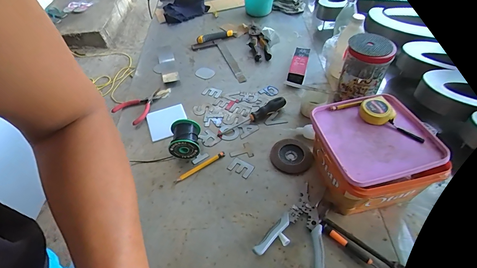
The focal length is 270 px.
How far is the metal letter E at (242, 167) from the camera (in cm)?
62.3
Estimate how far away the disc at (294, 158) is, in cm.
63.5
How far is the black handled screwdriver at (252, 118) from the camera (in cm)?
70.4
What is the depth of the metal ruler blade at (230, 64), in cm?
88.4
